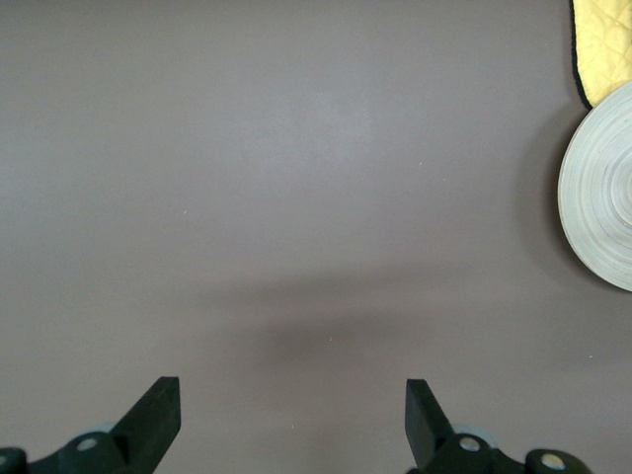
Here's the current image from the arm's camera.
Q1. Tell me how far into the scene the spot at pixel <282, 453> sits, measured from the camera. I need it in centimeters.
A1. about 58.9 cm

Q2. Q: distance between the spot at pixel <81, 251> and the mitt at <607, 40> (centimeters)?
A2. about 77.9 cm

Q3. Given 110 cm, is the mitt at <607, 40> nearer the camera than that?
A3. yes

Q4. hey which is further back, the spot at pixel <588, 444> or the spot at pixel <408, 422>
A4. the spot at pixel <588, 444>

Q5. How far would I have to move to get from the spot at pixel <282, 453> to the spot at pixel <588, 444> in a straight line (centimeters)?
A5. about 46.9 cm

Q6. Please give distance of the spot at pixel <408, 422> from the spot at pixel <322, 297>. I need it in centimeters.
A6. about 41.7 cm

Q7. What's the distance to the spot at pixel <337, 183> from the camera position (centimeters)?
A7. about 53.9 cm

